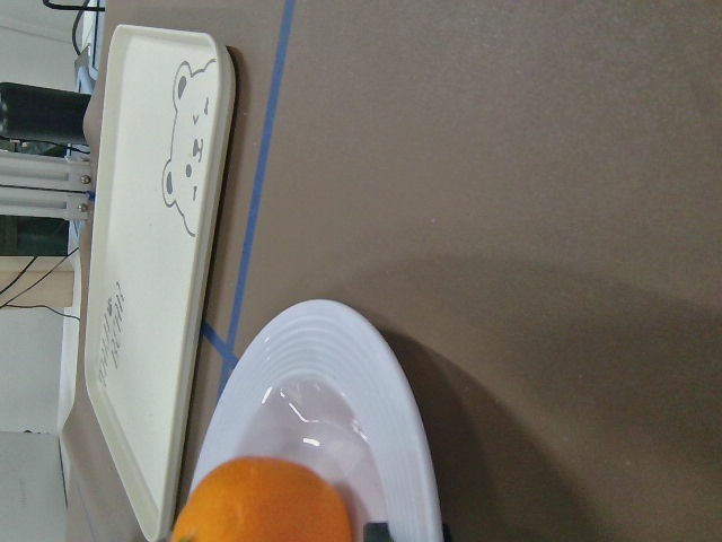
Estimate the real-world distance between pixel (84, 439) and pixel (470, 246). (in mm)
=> 614 millimeters.
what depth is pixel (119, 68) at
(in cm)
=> 48.2 centimeters.
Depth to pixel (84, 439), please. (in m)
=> 0.618 meters.
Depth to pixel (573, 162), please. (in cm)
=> 14.4 centimeters.
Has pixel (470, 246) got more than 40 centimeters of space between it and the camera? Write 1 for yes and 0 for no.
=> 0
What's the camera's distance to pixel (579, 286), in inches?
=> 5.6 inches.
